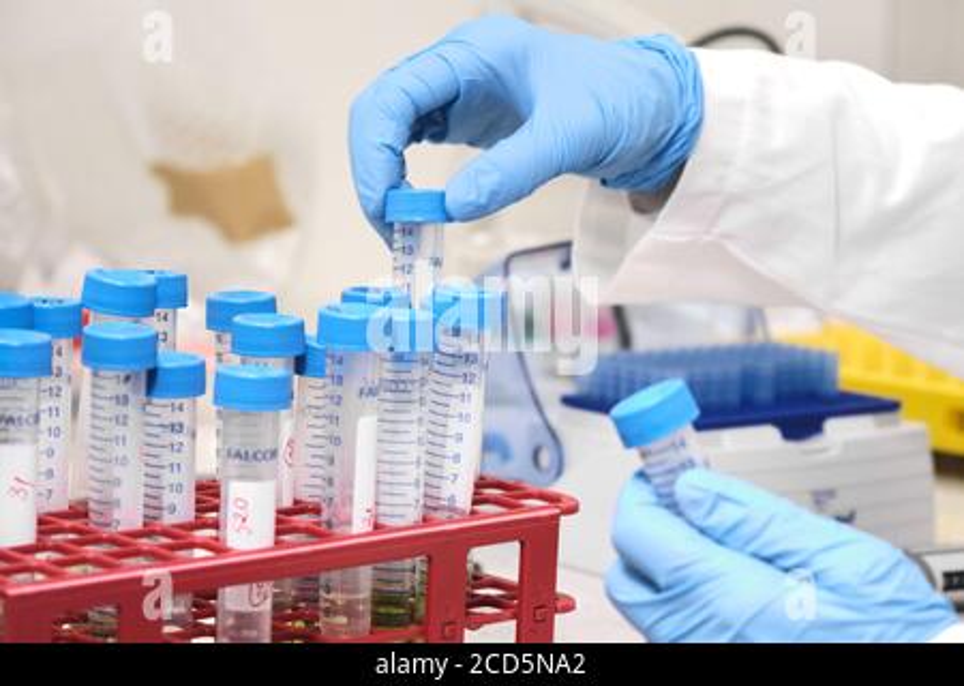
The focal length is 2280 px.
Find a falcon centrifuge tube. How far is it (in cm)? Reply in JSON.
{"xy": [352, 455], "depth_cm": 67.6}
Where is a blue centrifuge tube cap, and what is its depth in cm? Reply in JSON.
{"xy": [654, 414], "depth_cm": 78.7}
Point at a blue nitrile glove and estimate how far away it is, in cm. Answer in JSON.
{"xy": [528, 112], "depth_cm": 89.3}
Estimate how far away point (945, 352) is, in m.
0.986
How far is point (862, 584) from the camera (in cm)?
85.2
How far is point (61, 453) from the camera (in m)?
0.697
